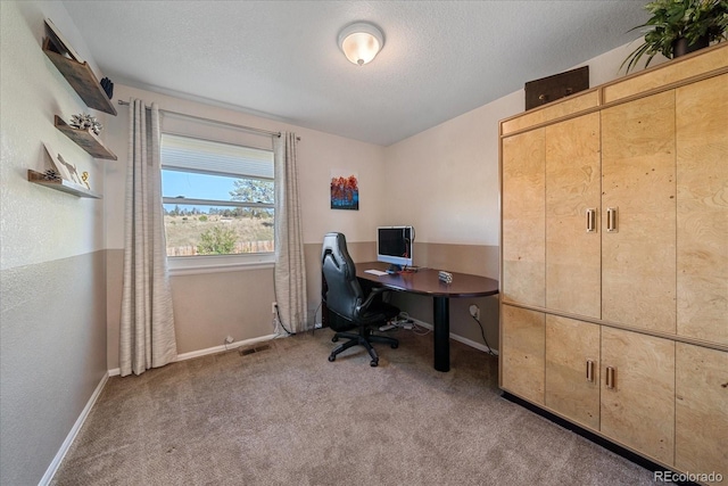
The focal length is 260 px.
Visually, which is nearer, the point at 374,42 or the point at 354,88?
the point at 374,42

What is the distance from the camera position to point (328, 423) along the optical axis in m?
1.65

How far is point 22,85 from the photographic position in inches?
44.8

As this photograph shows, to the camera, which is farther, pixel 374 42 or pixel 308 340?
pixel 308 340

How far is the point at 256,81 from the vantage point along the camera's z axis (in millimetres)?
2252

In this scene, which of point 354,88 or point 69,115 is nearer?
point 69,115

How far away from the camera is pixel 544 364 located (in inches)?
66.0

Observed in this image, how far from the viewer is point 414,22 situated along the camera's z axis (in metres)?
1.62

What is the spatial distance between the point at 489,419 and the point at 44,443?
2.41 meters

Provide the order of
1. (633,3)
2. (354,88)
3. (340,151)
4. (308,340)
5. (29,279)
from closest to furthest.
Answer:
(29,279)
(633,3)
(354,88)
(308,340)
(340,151)

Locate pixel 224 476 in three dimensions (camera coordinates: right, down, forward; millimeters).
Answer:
(-704, 1179, 1297)

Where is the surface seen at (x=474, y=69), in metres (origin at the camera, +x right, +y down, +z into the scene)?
(0.90, -1.40, 2.08)

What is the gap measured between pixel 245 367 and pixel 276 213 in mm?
1621

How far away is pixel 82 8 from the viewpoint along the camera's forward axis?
5.00ft

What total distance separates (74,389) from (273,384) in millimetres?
1184

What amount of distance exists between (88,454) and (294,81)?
2.86m

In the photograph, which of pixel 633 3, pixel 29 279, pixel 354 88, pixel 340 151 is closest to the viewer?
pixel 29 279

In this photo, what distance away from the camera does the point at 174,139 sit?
253cm

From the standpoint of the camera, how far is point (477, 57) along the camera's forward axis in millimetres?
1936

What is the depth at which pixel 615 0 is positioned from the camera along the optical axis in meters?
1.46

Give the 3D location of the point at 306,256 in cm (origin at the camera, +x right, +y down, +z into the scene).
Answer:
(-73, 17, 327)

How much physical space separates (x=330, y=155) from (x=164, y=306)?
2497 mm

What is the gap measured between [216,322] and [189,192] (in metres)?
1.36
